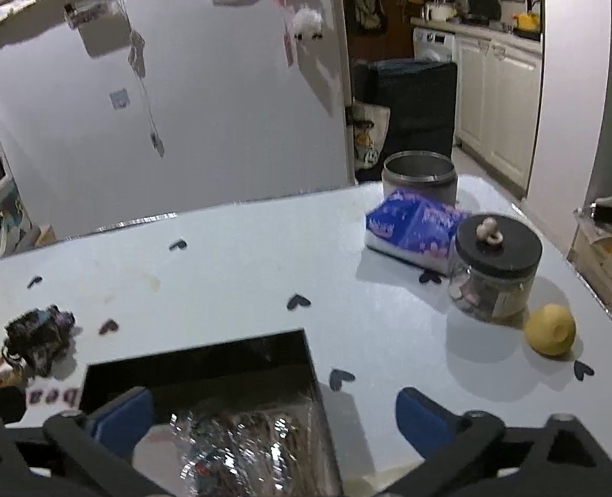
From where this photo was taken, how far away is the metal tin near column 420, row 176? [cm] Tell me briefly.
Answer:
The metal tin near column 420, row 176 sits 58.3 cm from the camera.
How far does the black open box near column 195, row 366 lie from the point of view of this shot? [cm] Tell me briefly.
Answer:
The black open box near column 195, row 366 appears at a camera distance of 32.4 cm.
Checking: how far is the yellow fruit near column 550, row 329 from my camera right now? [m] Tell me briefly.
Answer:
The yellow fruit near column 550, row 329 lies at roughly 0.332 m from the camera.
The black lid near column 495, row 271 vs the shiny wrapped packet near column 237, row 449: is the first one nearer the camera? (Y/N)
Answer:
N
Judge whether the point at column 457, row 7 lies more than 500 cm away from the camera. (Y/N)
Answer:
N
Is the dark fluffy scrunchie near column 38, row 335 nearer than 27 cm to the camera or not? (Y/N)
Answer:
N
